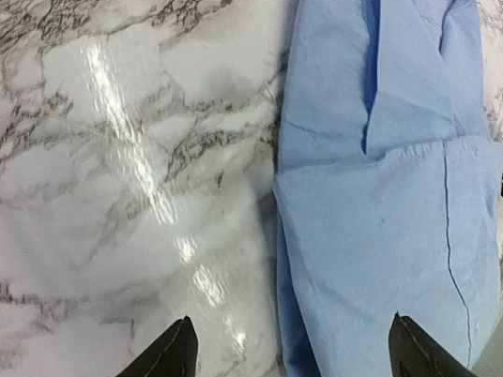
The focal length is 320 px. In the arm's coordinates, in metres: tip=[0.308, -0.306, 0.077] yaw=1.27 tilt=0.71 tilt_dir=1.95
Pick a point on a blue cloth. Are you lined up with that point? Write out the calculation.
Blue cloth: at (391, 165)
Where the gripper would land if lowered vertically: (215, 277)
Error right in the image: about 0.102 m
Error up in the image: about 0.056 m
Image right, in the arm's axes = (cos(yaw), sin(yaw)) = (cos(1.27), sin(1.27)) = (0.296, 0.955)
Image up, in the arm's axes = (-sin(yaw), cos(yaw)) = (-0.955, 0.296)
Move = error right * image right + error up * image up = 0.102 * (0.296, 0.955) + 0.056 * (-0.955, 0.296) = (-0.023, 0.114) m
Goal = tip + move = (0.308, -0.306) + (-0.023, 0.114) = (0.285, -0.192) m
Distance to move = sqrt((-0.023)^2 + 0.114^2) = 0.116 m
Lined up (within 0.02 m)? 0.116 >= 0.02, so no
